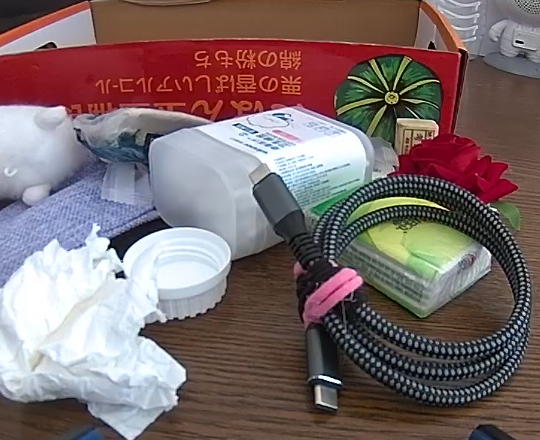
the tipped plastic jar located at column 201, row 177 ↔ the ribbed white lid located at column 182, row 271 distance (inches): 1.8
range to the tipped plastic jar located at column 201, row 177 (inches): 8.9
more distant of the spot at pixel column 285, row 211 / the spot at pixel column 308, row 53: spot at pixel column 308, row 53
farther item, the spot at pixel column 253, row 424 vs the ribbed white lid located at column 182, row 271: ribbed white lid located at column 182, row 271
